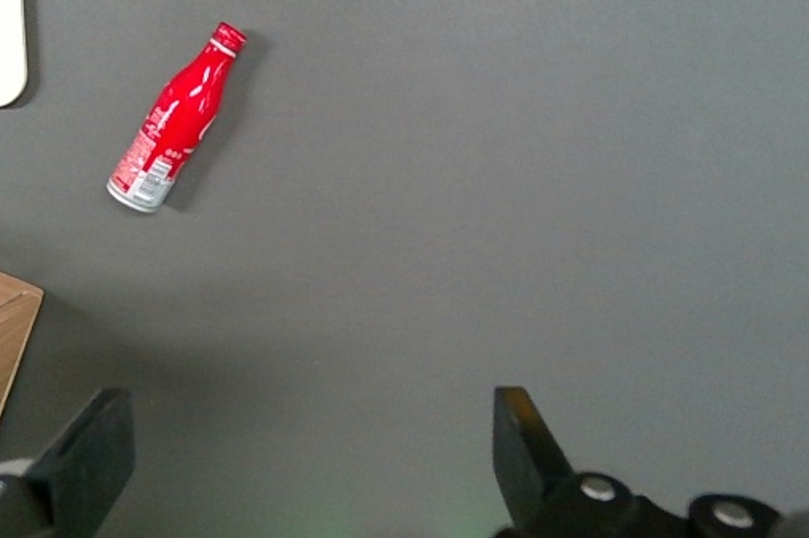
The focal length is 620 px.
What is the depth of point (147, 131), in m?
0.55
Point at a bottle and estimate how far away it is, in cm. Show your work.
Location: (183, 112)
Edges: (128, 204), (233, 29)
Apparent size = sqrt((233 - 128)^2 + (204 - 29)^2) = 204 px
Real size: about 18.6 cm
Distance = focal length * real size / apparent size = 620 * 18.6 / 204 = 56.5 cm
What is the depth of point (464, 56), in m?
0.58
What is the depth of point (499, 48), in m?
0.58
